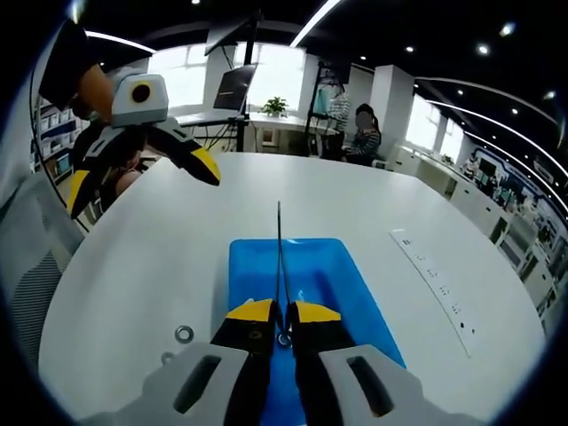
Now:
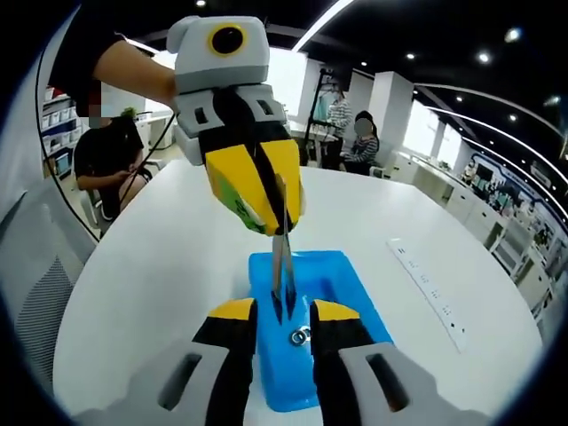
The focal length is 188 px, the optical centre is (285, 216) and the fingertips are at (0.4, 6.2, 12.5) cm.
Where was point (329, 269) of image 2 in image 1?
[325, 258]
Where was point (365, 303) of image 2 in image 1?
[364, 298]
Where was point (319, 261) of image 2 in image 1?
[314, 249]
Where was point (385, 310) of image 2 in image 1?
[388, 306]
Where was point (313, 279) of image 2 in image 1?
[307, 269]
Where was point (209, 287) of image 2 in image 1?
[194, 276]
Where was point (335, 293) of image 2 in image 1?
[331, 286]
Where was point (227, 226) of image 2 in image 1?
[218, 213]
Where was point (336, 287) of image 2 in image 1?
[333, 280]
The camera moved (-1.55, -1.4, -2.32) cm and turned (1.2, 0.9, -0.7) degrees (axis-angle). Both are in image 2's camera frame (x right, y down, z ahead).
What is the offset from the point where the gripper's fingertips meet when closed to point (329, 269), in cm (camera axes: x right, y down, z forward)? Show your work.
Same point in image 1: (325, 258)
Lens distortion: small
Corrected for the turn = (325, 258) rotated by (-1.2, -0.9, 0.7) degrees = (322, 262)
Disparity in x = 322 − 329 = -7 px, too small to triangulate
Depth ≈ 23.8 cm
Right of the camera ≈ 5.9 cm
Down from the camera ≈ 7.0 cm
Offset = (right, down, depth) − fingertips = (5.9, 7.0, 23.8) − (0.4, 6.2, 12.5) = (5.5, 0.8, 11.3) cm
Would closing now pinch that exact spot? no
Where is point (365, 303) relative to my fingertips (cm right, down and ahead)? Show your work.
Same point in image 1: (364, 298)
Lens distortion: too large to triangulate
Depth ≈ 17.3 cm
Right of the camera ≈ 8.6 cm
Down from the camera ≈ 9.3 cm
Offset = (right, down, depth) − fingertips = (8.6, 9.3, 17.3) − (0.4, 6.2, 12.5) = (8.2, 3.1, 4.8) cm
Would closing now pinch that exact spot? no
